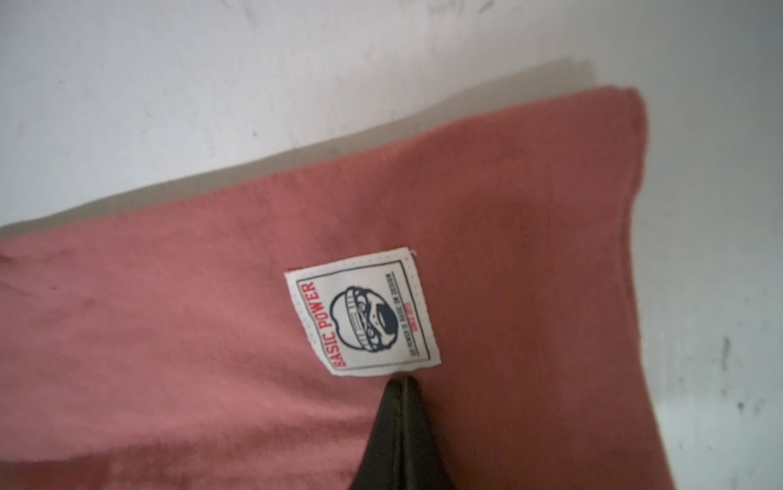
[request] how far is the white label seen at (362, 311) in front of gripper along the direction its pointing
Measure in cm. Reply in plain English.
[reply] Moving straight along its axis, the tool tip reaches the level of the white label seen at (362, 311) after 0.5 cm.
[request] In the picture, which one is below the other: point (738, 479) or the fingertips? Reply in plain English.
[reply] Point (738, 479) appears below the fingertips in the picture.
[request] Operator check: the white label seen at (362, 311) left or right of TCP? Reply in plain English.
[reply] The side of the gripper that the white label seen at (362, 311) is on is the left.
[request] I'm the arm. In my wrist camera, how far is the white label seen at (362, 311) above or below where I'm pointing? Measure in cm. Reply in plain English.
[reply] In the wrist camera image, the vertical offset of the white label seen at (362, 311) from the gripper's pointing line is 3.0 cm up.
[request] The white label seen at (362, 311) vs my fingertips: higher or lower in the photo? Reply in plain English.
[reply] The white label seen at (362, 311) is higher in the photo.
